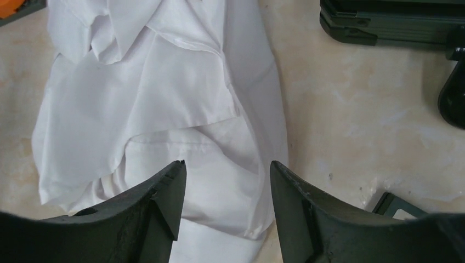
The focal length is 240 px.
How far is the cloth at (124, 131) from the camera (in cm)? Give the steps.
Actual size ≈ 24.2 cm
Endpoints: (34, 131), (285, 131)
Apparent size = 285 − 34 = 251 px
Distance = focal length × actual size ÷ apparent size = 240 × 24.2 ÷ 251 = 23.1 cm
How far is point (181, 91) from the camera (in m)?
0.233
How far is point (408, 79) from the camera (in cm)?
19.8
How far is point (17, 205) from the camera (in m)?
0.337
